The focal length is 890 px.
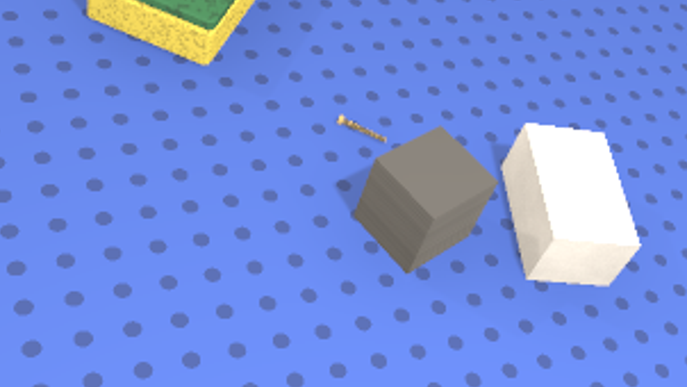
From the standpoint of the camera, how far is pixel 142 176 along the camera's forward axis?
1.217 ft

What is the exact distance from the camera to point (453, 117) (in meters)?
0.44

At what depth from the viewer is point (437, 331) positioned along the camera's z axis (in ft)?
1.16

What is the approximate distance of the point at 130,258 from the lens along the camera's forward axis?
34.4cm

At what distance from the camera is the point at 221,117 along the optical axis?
0.40 meters

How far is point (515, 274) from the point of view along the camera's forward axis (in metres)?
0.38

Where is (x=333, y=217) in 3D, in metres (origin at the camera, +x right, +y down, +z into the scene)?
(-0.004, 0.010, 0.380)

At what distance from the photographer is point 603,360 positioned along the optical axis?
36.3 cm

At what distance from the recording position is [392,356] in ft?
1.12
